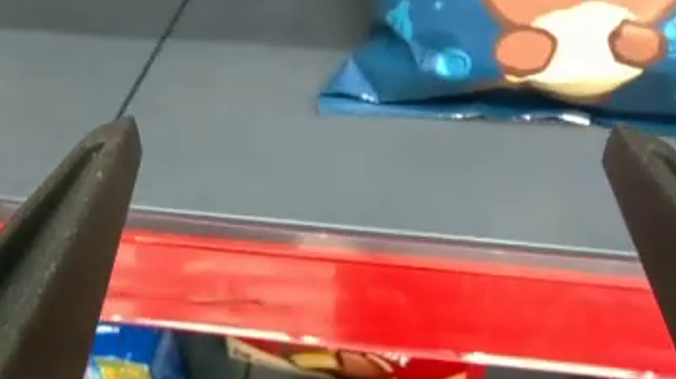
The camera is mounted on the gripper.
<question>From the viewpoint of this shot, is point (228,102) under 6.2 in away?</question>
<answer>No.</answer>
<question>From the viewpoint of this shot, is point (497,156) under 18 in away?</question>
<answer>Yes.</answer>
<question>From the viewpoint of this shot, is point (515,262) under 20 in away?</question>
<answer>Yes.</answer>
